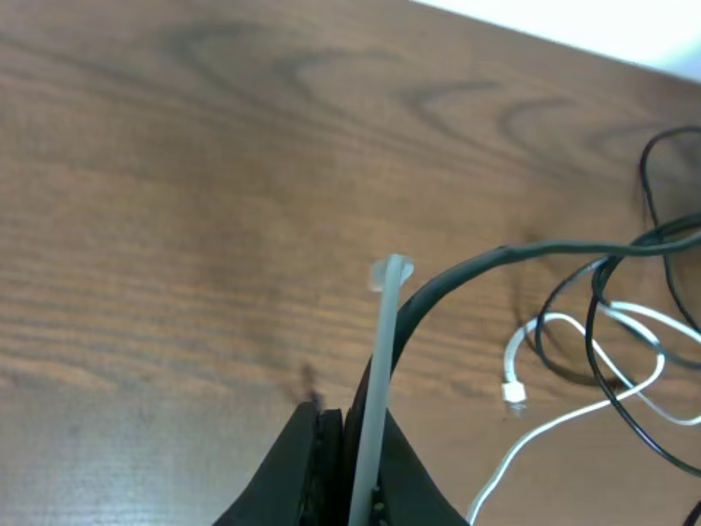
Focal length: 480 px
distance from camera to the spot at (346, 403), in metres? About 0.347 m.
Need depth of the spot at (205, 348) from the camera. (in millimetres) Depth: 323 mm.
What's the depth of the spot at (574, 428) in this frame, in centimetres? Somewhere near 40.5 cm.
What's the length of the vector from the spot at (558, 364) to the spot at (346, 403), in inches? roughly 7.7 in
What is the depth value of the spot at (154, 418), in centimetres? That's 30.4 cm.
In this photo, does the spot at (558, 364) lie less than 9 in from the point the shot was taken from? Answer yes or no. no
